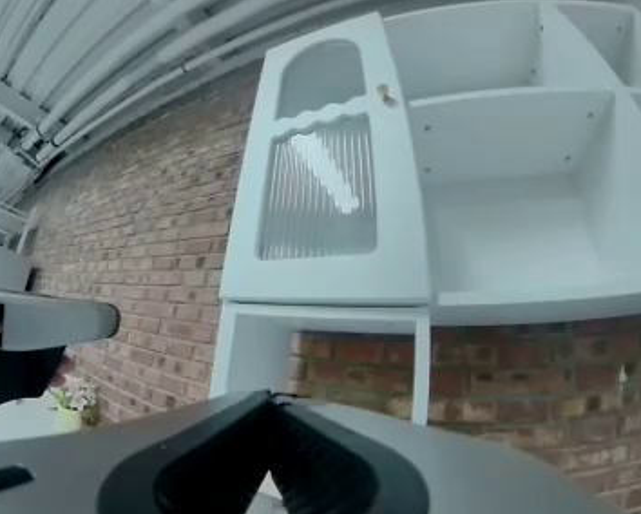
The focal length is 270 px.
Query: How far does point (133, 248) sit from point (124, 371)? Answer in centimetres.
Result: 52 centimetres
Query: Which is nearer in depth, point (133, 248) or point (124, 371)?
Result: point (124, 371)
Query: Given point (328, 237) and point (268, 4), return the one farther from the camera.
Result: point (268, 4)
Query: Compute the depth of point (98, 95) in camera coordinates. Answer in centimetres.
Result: 153 centimetres
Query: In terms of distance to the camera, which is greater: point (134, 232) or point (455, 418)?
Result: point (134, 232)
